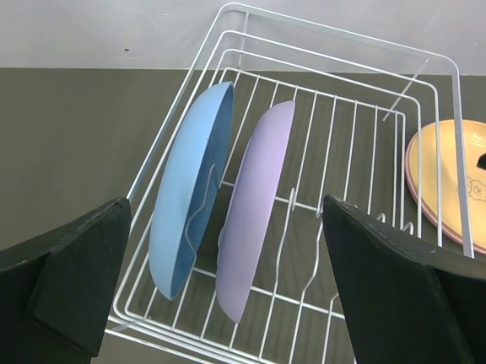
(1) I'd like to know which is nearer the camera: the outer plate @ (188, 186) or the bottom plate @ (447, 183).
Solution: the outer plate
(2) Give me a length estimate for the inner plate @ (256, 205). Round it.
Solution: 0.16 m
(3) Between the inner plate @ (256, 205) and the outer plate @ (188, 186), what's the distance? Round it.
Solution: 0.05 m
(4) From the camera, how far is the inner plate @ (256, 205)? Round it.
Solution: 0.22 m
